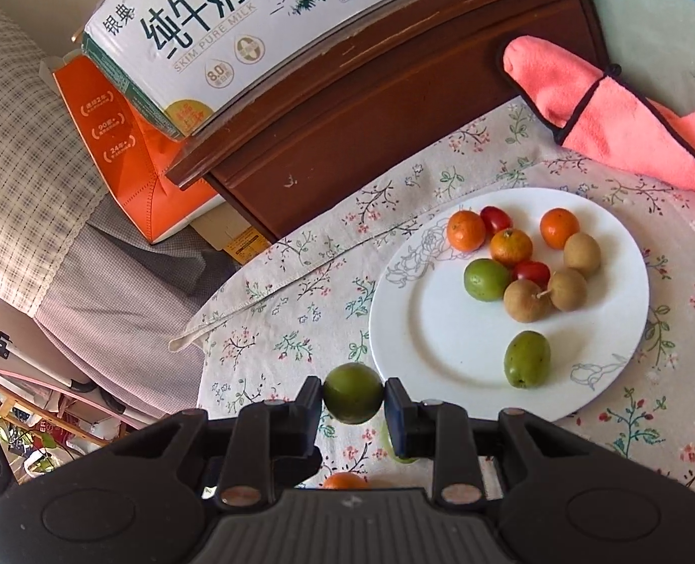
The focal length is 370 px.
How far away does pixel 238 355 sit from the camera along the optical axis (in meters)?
0.383

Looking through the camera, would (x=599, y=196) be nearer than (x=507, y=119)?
Yes

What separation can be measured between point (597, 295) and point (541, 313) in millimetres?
43

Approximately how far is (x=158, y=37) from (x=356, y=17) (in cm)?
20.4

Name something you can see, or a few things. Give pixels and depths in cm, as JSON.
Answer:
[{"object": "green fruit", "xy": [353, 393], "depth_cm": 13.2}, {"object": "plate", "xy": [436, 362], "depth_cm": 24.0}]

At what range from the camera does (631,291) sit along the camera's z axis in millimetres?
182

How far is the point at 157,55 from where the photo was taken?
11.95 inches

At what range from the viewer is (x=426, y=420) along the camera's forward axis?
0.311ft

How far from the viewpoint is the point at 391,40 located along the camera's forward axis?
0.878 ft

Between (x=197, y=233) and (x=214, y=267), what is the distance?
0.243ft

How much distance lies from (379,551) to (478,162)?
1.119ft

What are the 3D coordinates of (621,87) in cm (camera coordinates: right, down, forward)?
(23.6, -17.3, 22.6)

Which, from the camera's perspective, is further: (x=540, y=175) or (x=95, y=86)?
(x=95, y=86)

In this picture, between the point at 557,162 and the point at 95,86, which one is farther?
the point at 95,86

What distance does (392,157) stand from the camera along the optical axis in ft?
1.197

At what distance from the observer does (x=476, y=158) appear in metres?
0.324

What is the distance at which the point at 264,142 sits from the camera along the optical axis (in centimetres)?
34.5

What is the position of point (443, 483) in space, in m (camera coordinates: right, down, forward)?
(0.018, 0.037, 0.060)
